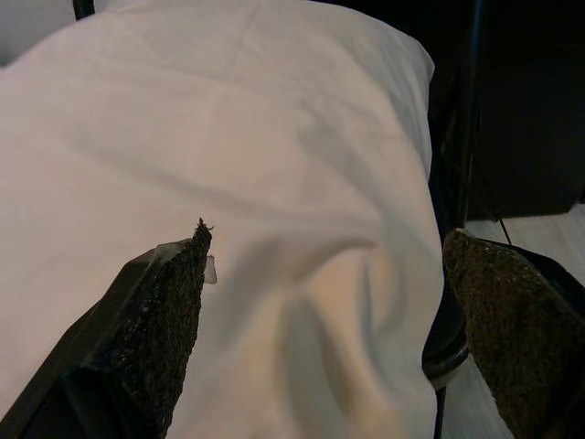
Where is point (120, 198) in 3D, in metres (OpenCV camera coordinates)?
(-0.074, -0.007, 0.156)

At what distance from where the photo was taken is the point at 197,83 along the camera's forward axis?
0.208 meters

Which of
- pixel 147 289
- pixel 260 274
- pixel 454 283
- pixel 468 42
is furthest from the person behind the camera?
pixel 468 42

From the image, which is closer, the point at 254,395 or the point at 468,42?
the point at 254,395

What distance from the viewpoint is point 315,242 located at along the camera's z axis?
0.524 feet

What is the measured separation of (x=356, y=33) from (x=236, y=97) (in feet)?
0.405

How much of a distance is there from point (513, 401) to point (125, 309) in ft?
0.262

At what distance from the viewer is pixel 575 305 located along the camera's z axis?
65 millimetres

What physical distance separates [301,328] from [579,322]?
0.095 meters

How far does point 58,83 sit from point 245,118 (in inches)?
4.23

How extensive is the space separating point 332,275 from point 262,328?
0.038 metres

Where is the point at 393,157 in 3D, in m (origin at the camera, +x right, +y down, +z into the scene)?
(0.056, -0.032, 0.207)

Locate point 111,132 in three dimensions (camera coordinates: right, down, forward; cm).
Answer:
(-9.1, -4.1, 18.1)

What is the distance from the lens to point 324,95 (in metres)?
0.219

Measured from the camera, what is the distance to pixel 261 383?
12.6cm

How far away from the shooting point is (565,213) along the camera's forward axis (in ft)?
2.848

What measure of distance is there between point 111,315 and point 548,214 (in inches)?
40.36

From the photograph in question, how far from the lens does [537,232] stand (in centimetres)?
84.5

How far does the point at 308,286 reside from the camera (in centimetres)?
15.3

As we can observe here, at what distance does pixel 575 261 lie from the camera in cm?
79.1

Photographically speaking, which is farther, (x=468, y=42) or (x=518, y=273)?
(x=468, y=42)

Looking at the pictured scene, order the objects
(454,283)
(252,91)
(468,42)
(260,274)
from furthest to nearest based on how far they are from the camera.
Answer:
(468,42) → (252,91) → (260,274) → (454,283)

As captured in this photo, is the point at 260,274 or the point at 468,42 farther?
the point at 468,42
